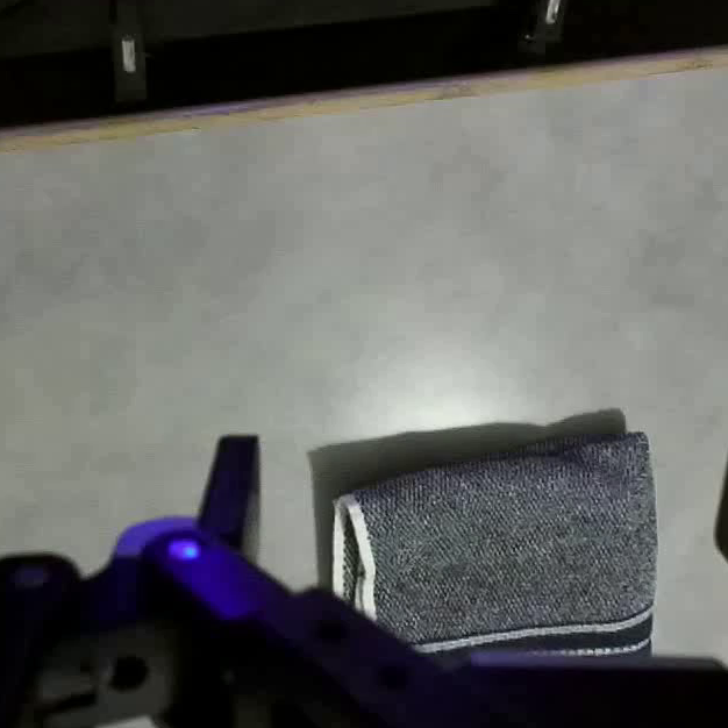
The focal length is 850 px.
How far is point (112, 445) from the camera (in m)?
0.522
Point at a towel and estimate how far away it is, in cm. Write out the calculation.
Pixel: (498, 544)
Edges: (334, 544), (655, 544)
Apparent size = 655 − 334 = 321 px
Real size ≈ 20.8 cm
Distance from the camera = focal length × real size / apparent size = 850 × 20.8 / 321 = 55.1 cm
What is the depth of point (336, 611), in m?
0.094
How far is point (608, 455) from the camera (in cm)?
53.7
